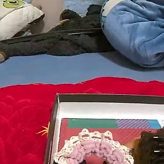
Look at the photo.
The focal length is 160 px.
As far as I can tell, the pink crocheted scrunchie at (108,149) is four inches from the camera.
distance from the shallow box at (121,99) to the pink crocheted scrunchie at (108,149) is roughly six inches
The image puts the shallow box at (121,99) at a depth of ten inches.
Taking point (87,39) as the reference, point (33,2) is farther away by eight inches.
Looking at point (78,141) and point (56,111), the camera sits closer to point (78,141).
